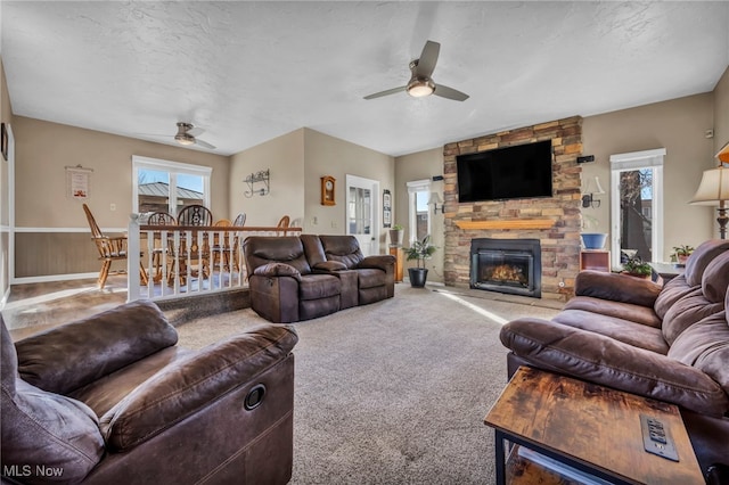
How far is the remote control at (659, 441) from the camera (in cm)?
78.7
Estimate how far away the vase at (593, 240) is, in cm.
418.4
